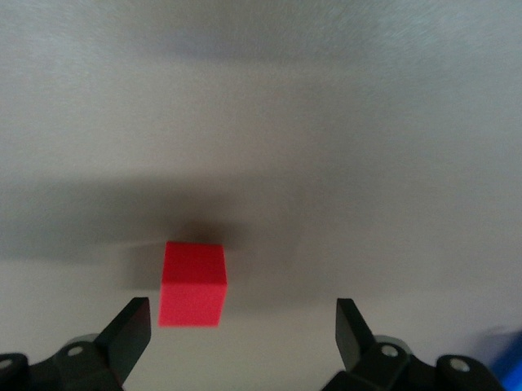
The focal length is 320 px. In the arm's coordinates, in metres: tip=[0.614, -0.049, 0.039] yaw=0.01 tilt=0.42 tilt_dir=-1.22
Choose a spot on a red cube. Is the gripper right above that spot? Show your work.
Red cube: pixel (193, 283)
Where the gripper would land: (236, 261)
Gap right in the image ~ -0.024 m
Gap up in the image ~ 0.016 m (measured in the arm's xy plane; from this camera angle, the point appears below the landing spot)
Image right, in the arm's axes = (cos(yaw), sin(yaw)) = (cos(0.01), sin(0.01)) = (1.000, 0.010)
Image up, in the arm's axes = (-sin(yaw), cos(yaw)) = (-0.010, 1.000)
Move = gap right * image right + gap up * image up = -0.024 * (1.000, 0.010) + 0.016 * (-0.010, 1.000) = (-0.024, 0.016) m
Goal = tip + move = (0.614, -0.049) + (-0.024, 0.016) = (0.590, -0.033) m
Distance to move = sqrt((-0.024)**2 + 0.016**2) = 0.029 m
Lined up (within 0.02 m)? 0.029 >= 0.02, so no
